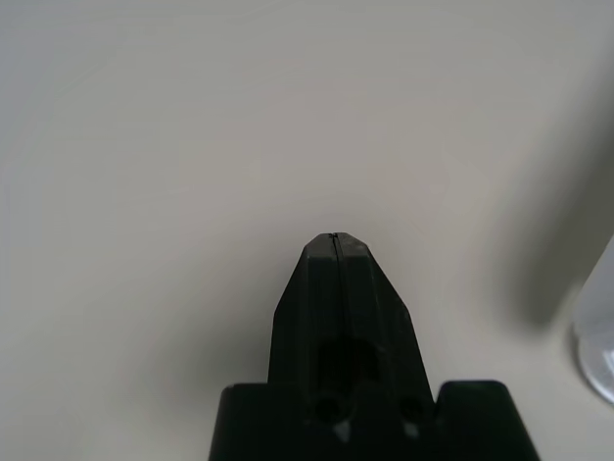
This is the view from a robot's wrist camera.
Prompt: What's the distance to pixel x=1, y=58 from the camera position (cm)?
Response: ~23.5 cm

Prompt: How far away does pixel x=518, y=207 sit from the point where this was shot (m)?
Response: ~0.159 m

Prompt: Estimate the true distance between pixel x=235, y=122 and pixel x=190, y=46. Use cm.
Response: ~6.7 cm

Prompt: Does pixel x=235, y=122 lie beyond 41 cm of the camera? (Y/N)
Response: N

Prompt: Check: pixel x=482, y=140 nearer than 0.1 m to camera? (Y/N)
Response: N

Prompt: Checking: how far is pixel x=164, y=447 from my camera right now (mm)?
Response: ~133 mm

